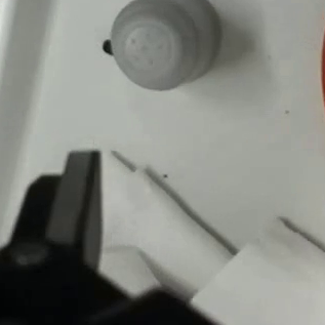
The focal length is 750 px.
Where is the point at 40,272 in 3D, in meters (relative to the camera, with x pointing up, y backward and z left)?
(-0.016, -0.113, 0.018)

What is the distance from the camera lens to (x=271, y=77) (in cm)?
34.8

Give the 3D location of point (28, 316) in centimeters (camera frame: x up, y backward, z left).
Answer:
(-2.1, -10.8, 1.9)

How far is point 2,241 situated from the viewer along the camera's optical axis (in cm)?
39.8

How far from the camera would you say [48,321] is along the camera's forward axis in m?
0.105

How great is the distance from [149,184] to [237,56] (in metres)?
0.075

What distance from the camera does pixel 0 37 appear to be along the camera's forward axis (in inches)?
13.86

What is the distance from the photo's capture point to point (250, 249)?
356 mm

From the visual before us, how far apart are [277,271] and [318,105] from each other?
0.080 m

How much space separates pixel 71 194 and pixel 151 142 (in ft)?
0.753

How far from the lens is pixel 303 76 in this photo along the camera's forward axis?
0.346m

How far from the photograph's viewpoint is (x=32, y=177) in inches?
15.10

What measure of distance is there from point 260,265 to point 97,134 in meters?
0.101

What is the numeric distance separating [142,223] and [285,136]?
0.081 m

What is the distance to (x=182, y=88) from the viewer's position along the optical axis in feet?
1.171

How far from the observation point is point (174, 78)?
0.961 feet

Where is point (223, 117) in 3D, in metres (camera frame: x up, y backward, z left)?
(0.022, -0.357, -0.029)

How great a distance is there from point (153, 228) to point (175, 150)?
0.040 meters
